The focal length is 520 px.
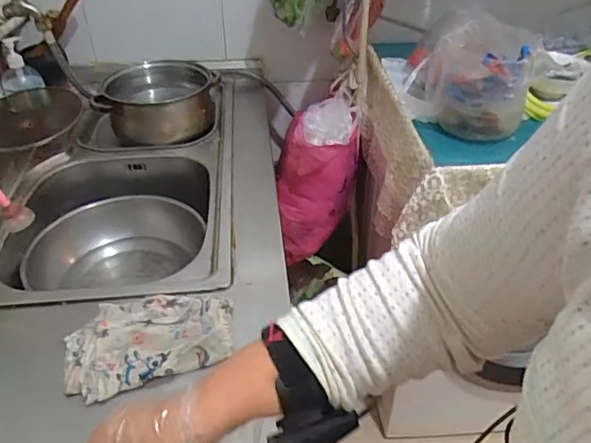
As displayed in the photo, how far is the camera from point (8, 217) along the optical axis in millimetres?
822

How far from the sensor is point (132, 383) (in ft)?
2.043

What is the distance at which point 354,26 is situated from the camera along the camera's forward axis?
1136 mm

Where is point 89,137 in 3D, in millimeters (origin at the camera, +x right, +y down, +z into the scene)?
(-501, -203, 1270)

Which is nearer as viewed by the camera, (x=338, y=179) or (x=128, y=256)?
(x=128, y=256)

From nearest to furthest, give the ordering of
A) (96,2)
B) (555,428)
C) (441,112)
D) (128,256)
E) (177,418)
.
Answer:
1. (555,428)
2. (177,418)
3. (441,112)
4. (128,256)
5. (96,2)

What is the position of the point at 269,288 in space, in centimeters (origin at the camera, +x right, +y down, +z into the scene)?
(-6.9, 17.5, 135.8)

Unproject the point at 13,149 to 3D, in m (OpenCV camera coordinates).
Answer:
(-0.545, -0.139, 1.009)

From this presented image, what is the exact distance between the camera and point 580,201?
8.95 inches

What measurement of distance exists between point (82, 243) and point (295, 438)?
80.0 cm

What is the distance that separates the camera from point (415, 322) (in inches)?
14.89

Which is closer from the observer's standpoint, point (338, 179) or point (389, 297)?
point (389, 297)

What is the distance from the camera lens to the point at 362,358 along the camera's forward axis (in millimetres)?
381

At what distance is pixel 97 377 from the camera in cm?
62.3

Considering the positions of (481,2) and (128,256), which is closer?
(128,256)

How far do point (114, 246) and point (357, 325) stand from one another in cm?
82.1

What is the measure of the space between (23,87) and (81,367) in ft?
2.734

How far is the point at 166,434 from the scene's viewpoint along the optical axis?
0.374 meters

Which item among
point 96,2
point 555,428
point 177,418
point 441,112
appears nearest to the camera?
point 555,428

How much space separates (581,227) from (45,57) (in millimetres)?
1325

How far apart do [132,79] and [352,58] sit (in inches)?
20.28

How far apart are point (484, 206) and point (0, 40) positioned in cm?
119.5

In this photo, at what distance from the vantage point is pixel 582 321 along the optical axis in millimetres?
228
